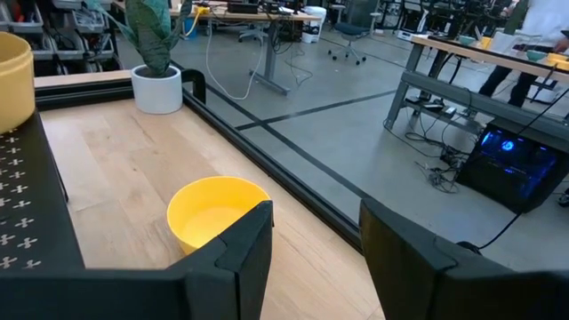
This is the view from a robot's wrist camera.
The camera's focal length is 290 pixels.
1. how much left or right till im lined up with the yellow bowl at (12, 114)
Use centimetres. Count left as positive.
22.3
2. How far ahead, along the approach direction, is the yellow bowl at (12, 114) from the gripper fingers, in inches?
4.8
